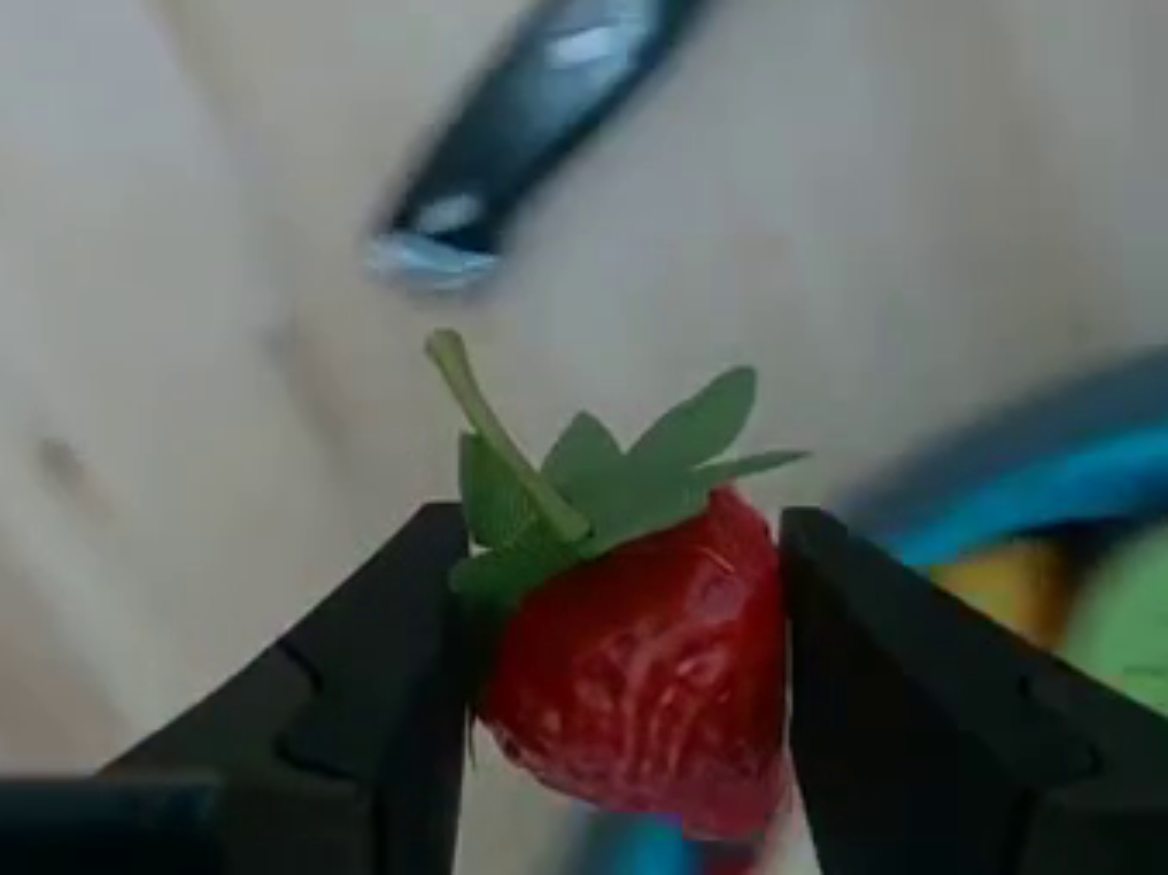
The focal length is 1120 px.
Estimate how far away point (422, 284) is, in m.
0.199
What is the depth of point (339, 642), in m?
0.075
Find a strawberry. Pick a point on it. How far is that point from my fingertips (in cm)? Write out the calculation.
Where the fingertips would meet: at (626, 551), depth ≈ 10.9 cm
Strawberry: at (621, 570), depth ≈ 9.3 cm
Forward = object depth - fingertip depth = 9.3 - 10.9 = -1.6 cm
Right of the fingertips ≈ -0.2 cm
Down from the fingertips ≈ -0.1 cm
Distance = sqrt(forward^2 + right^2 + down^2) = sqrt((-1.6)^2 + (-0.2)^2 + (-0.1)^2) = 1.6 cm
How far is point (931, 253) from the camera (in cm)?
21.0
